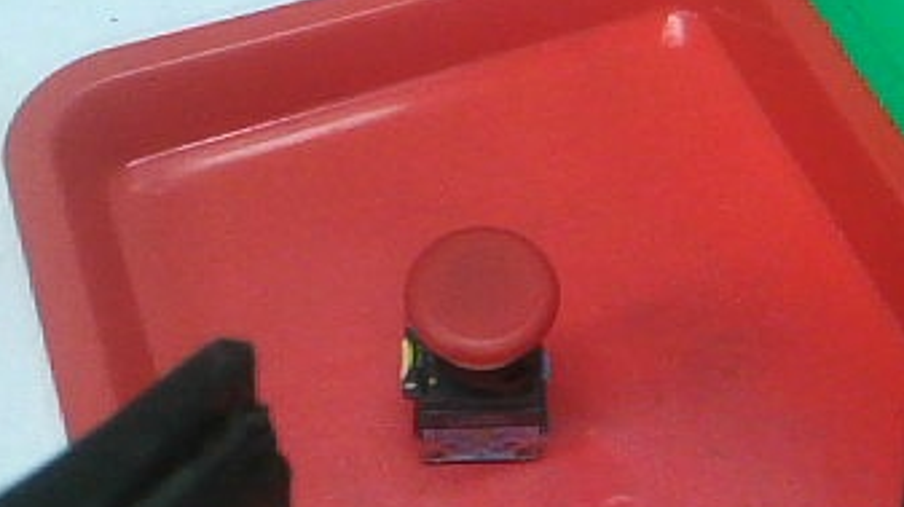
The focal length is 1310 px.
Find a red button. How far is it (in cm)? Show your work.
Position in the image: (484, 291)
Endpoints: (406, 299), (556, 299)
Apparent span = 556 − 406 = 150 px
True span ≈ 3.7 cm
Depth = focal length × true span ÷ apparent span = 1310 × 3.7 ÷ 150 = 32.3 cm
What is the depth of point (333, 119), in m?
0.444
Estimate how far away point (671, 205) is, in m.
0.436
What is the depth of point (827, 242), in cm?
43.1
